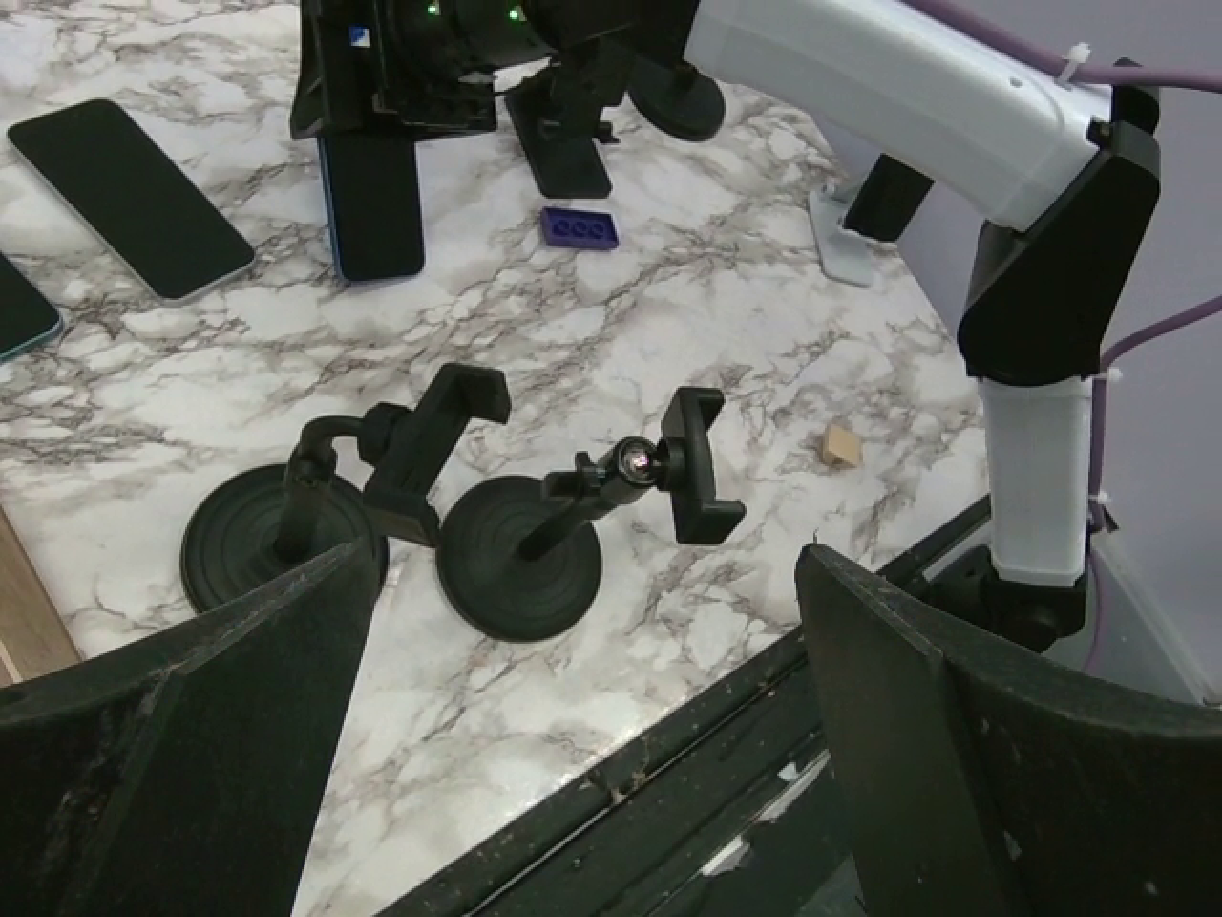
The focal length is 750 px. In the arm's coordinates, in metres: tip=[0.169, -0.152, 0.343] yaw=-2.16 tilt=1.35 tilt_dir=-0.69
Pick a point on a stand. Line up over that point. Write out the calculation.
Stand: at (520, 554)
Spot straight below the gripper: (349, 734)
Offset right in the image ~ 0.088 m
Offset up in the image ~ 0.114 m
Image right, in the arm's axes = (cos(yaw), sin(yaw)) = (cos(-2.16), sin(-2.16)) = (-0.556, -0.831)
Image up, in the arm's axes = (-sin(yaw), cos(yaw)) = (0.831, -0.556)
Move = offset right * image right + offset up * image up = 0.088 * (-0.556, -0.831) + 0.114 * (0.831, -0.556) = (0.046, -0.137) m
Goal = tip + move = (0.169, -0.152) + (0.046, -0.137) = (0.215, -0.289) m
Distance to move = sqrt(0.046**2 + (-0.137)**2) = 0.145 m
Already lined up (within 0.02 m)? 0.145 >= 0.02, so no
